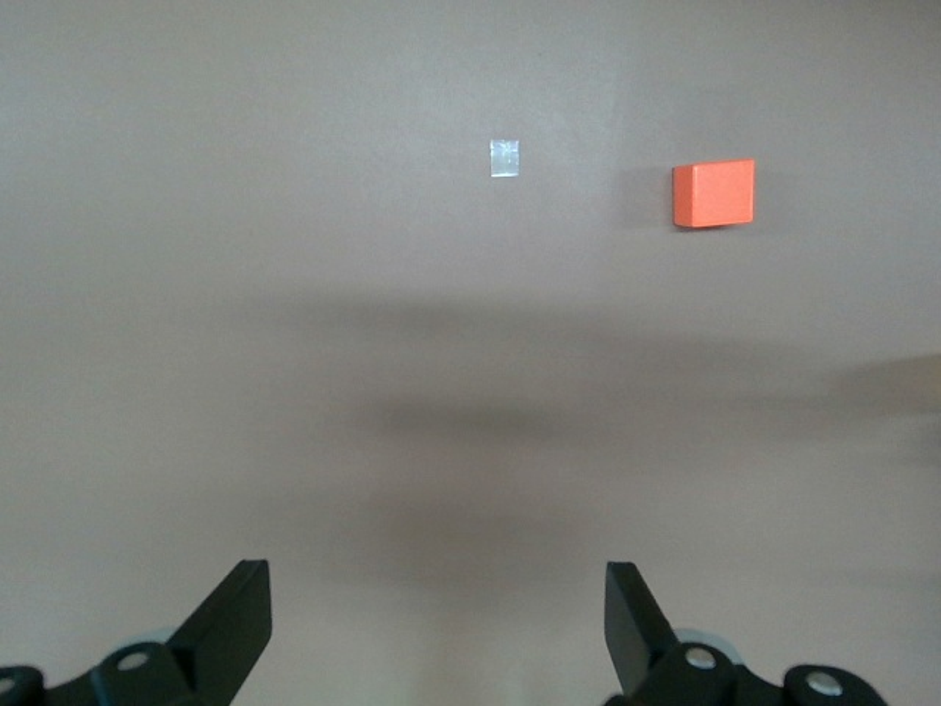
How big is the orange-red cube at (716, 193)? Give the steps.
Actual size: about 6.2 cm
Edges: (674, 193), (753, 193)
Size in the image = 753 - 674 = 79 px
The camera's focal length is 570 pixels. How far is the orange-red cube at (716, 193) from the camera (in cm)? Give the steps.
Depth = focal length * actual size / size in the image = 570 * 6.2 / 79 = 44.7 cm
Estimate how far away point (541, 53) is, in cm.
47.4
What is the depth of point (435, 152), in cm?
49.5
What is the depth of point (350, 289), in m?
0.527
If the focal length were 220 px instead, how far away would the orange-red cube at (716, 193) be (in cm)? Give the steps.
Depth = focal length * actual size / size in the image = 220 * 6.2 / 79 = 17.3 cm
